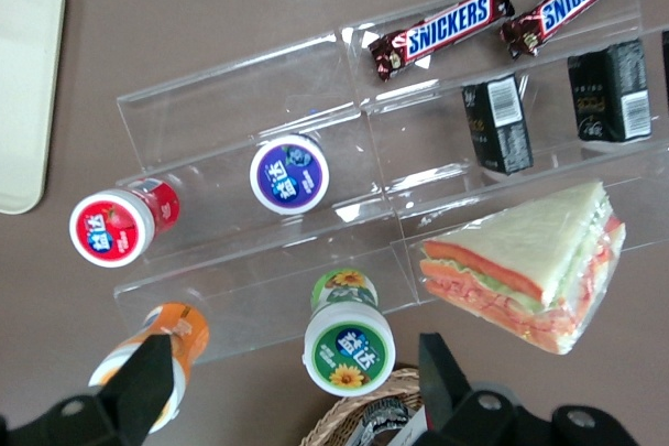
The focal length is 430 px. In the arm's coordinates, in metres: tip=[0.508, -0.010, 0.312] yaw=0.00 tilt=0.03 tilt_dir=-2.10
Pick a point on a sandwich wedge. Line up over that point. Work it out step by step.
Sandwich wedge: pixel (530, 268)
Spot straight below the gripper: (323, 195)
Error right in the picture ≈ 0.122 m
Error up in the picture ≈ -0.004 m
Picture right, in the arm's axes = (cos(yaw), sin(yaw)) = (cos(0.00), sin(0.00)) = (1.000, 0.000)
Picture up, in the arm's axes = (-sin(yaw), cos(yaw)) = (0.000, 1.000)
Move = error right · picture right + error up · picture up = 0.122 · (1.000, 0.000) + (-0.004) · (0.000, 1.000) = (0.122, -0.004) m
Goal = tip + move = (0.508, -0.010) + (0.122, -0.004) = (0.630, -0.014) m
Distance to move = √(0.122² + (-0.004)²) = 0.122 m
Lined up already (within 0.02 m)? 0.122 ≥ 0.02, so no
